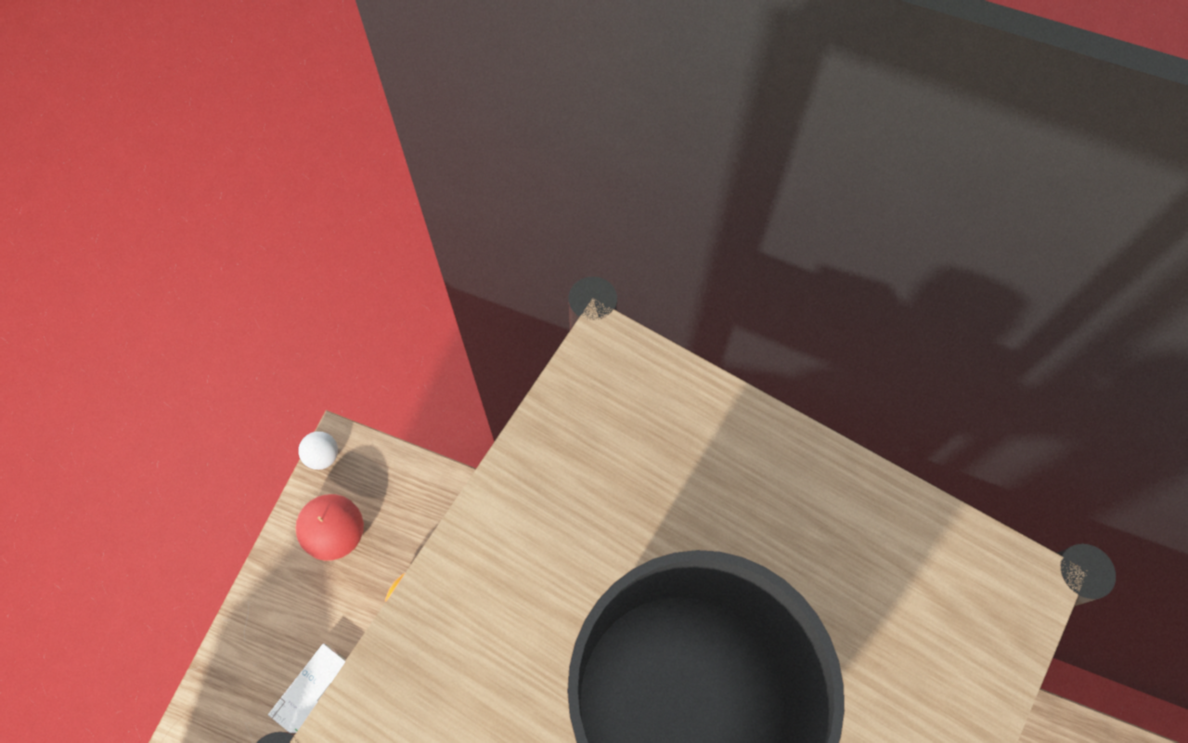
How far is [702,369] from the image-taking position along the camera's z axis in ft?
1.28

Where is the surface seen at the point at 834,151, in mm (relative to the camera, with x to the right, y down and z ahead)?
(193, -176, 753)

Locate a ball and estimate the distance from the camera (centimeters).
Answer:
(318, 450), 98.3 centimeters

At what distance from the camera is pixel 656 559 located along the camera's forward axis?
0.28 meters

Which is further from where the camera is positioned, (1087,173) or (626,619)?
(1087,173)

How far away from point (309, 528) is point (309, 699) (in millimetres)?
162

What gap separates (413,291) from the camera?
83.35 inches

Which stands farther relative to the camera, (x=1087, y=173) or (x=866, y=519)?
(x=1087, y=173)

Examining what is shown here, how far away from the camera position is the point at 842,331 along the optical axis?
100.5cm

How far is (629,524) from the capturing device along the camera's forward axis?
0.36 meters

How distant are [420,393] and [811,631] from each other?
1.80m

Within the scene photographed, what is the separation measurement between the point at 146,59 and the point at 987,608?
2.53 m

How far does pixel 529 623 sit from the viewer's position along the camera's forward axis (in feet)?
1.15

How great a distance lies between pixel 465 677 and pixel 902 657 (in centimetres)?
16.1

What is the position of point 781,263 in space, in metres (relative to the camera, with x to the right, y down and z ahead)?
(0.185, -0.107, 0.931)

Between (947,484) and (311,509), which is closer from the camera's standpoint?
(311,509)

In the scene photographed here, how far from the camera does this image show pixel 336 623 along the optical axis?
95.4 centimetres

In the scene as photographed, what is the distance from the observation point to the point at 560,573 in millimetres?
358
